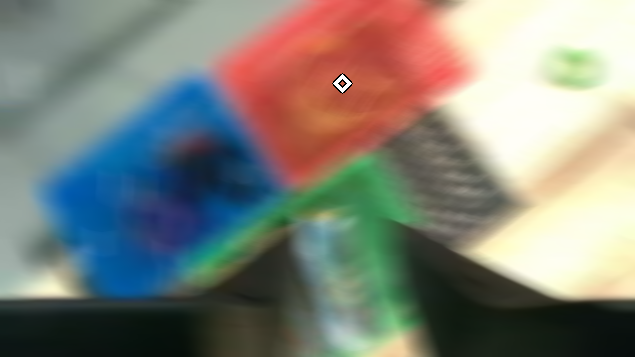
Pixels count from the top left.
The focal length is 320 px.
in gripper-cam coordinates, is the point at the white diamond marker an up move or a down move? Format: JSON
{"answer": "up"}
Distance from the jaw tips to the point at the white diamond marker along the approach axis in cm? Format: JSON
{"answer_cm": 18.9}
